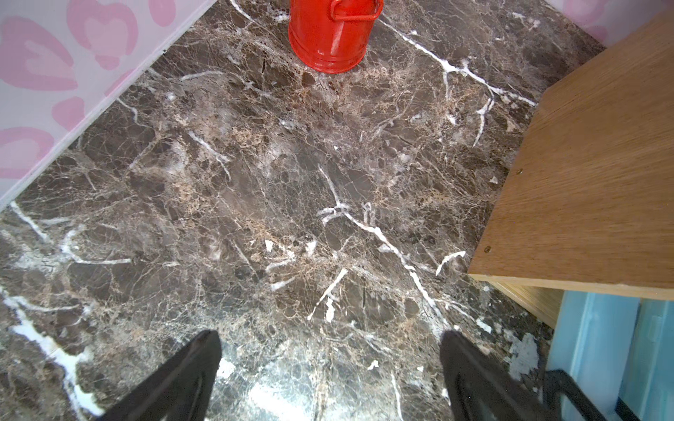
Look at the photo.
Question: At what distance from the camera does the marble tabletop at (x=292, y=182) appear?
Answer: Looks like 24.0 centimeters.

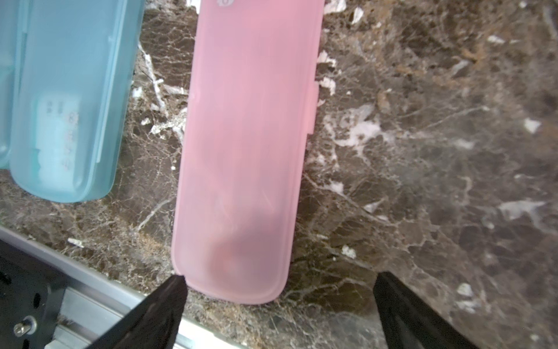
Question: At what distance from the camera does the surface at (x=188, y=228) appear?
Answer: Looks like 11.7 centimeters.

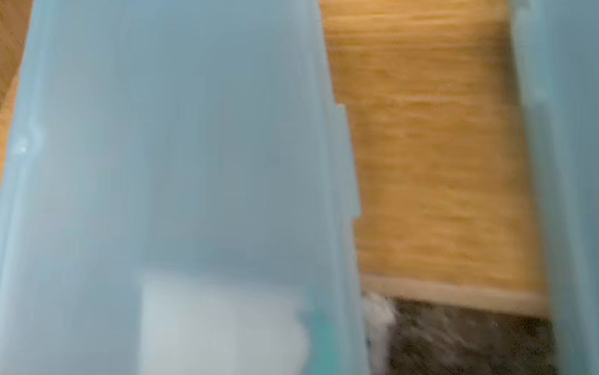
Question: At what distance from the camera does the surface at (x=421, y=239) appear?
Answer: Looks like 13.1 centimeters.

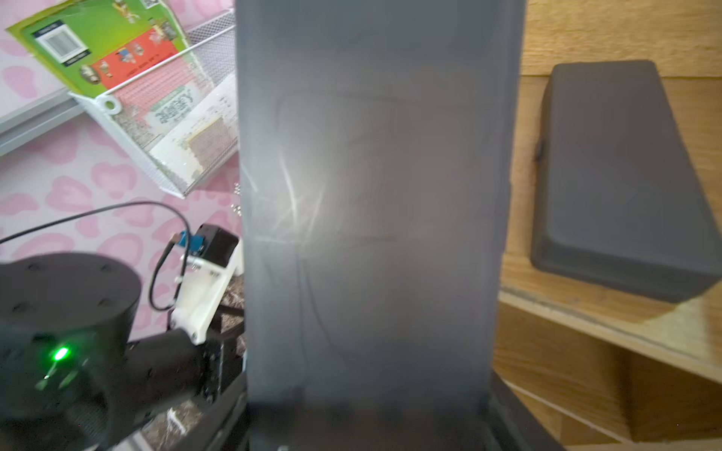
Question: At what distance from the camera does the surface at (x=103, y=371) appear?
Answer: Looks like 14.4 centimeters.

